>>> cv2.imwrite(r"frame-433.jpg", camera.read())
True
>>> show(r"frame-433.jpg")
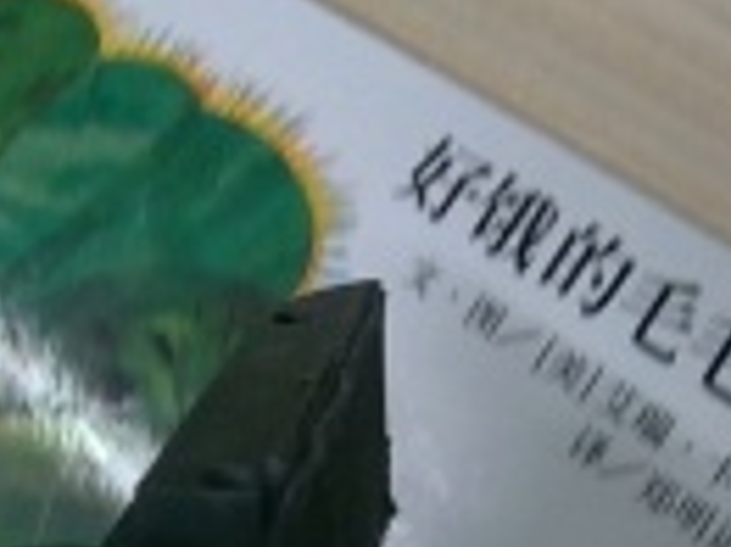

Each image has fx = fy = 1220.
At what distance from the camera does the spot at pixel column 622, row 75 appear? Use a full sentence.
From the lens, the spot at pixel column 622, row 75 is about 14.7 centimetres away.
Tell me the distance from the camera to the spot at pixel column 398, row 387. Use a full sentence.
The spot at pixel column 398, row 387 appears at a camera distance of 14.7 centimetres.
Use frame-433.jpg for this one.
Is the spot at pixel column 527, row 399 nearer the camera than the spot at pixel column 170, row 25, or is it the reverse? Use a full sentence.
Between the spot at pixel column 527, row 399 and the spot at pixel column 170, row 25, the lens is nearest to the spot at pixel column 527, row 399.
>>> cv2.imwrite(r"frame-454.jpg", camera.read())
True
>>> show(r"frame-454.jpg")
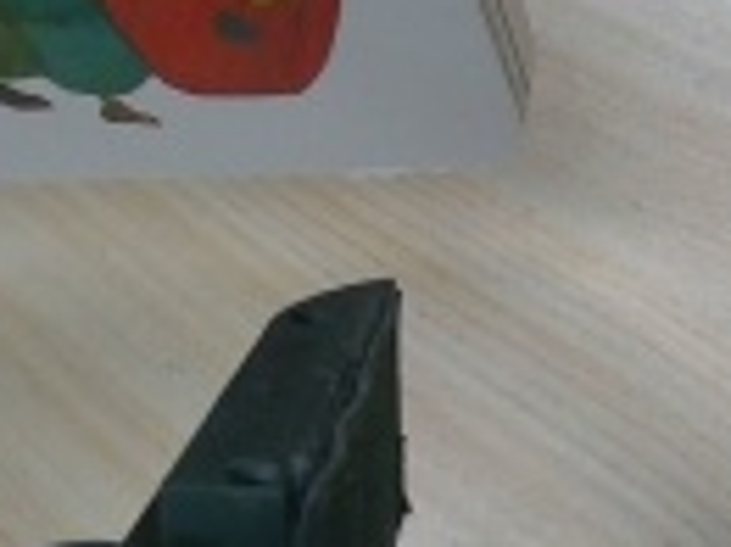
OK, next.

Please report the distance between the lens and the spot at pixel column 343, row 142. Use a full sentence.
Looking through the camera, the spot at pixel column 343, row 142 is about 15.9 centimetres away.
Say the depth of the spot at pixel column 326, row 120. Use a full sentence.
From the lens, the spot at pixel column 326, row 120 is about 15.6 centimetres away.
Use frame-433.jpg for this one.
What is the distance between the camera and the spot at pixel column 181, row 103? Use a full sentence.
Along the camera's viewing axis, the spot at pixel column 181, row 103 is 16.9 centimetres out.
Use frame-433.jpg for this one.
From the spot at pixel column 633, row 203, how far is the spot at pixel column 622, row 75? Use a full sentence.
The 3D distance between the spot at pixel column 633, row 203 and the spot at pixel column 622, row 75 comes to 1.7 centimetres.
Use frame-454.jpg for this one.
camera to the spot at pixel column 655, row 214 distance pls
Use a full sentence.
The camera's distance to the spot at pixel column 655, row 214 comes out to 16.6 centimetres.
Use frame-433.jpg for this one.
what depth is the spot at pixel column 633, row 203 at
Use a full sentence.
Measured from the camera, the spot at pixel column 633, row 203 is 14.2 centimetres away.
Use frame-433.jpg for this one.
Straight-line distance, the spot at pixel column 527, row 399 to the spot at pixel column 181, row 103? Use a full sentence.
A straight line from the spot at pixel column 527, row 399 to the spot at pixel column 181, row 103 would be 6.4 centimetres long.
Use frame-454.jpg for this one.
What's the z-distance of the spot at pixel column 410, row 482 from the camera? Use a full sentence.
The picture puts the spot at pixel column 410, row 482 at a depth of 16.7 centimetres.
